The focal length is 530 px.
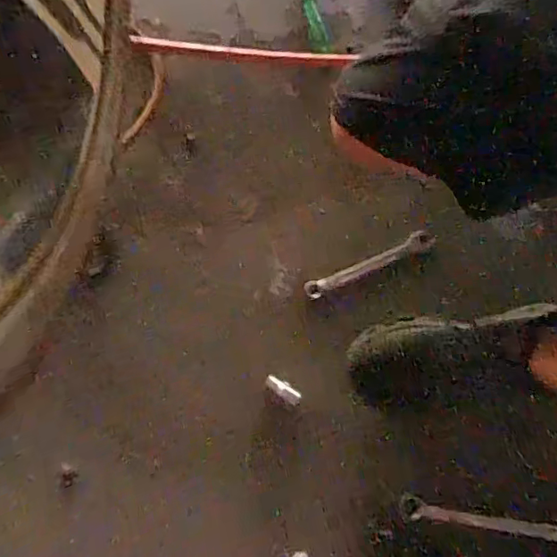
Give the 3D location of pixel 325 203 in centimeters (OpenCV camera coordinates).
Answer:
(5.6, -9.1, 62.5)

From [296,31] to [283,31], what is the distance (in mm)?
19

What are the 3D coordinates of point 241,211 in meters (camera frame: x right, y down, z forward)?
(-0.043, -0.080, 0.622)

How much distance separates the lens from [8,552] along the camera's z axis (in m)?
0.453

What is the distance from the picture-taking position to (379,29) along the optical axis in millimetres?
668

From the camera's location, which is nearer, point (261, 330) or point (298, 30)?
point (261, 330)

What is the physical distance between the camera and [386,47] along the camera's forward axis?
653 mm

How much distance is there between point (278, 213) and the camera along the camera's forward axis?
627mm

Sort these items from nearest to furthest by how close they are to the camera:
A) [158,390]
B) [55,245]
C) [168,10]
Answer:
1. [55,245]
2. [158,390]
3. [168,10]

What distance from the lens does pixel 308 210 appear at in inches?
24.64

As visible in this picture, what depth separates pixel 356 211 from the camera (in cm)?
62.4

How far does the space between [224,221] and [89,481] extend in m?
0.288

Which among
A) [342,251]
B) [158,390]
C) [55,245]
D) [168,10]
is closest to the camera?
[55,245]

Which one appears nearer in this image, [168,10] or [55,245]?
[55,245]

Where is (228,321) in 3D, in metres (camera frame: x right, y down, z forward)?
(-0.055, 0.047, 0.604)

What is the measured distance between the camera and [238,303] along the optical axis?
61.1 cm

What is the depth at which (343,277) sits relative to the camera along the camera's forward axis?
24.23 inches

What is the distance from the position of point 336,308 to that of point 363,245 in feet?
0.266

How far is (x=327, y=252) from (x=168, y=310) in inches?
7.53

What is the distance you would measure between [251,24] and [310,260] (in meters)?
0.343

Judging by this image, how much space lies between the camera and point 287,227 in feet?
2.056

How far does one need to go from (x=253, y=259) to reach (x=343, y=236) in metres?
0.109

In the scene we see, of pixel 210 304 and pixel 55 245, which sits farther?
pixel 210 304
